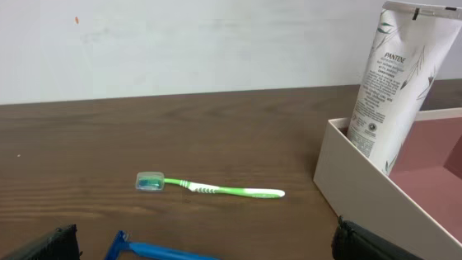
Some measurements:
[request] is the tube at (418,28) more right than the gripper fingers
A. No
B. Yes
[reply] B. Yes
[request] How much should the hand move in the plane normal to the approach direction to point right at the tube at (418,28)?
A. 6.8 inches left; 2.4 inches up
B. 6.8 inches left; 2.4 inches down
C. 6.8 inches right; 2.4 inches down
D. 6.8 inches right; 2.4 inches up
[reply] D. 6.8 inches right; 2.4 inches up
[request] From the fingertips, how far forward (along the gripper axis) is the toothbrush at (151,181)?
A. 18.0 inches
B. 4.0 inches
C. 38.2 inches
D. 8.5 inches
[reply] D. 8.5 inches
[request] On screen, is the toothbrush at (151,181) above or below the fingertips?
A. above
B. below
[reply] A. above
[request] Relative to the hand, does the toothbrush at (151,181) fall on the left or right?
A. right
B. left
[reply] B. left
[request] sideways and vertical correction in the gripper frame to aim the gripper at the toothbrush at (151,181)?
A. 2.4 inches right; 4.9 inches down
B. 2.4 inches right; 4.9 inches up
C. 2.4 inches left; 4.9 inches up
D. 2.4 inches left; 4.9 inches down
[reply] D. 2.4 inches left; 4.9 inches down
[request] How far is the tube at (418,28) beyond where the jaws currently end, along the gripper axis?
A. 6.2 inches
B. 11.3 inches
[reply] A. 6.2 inches
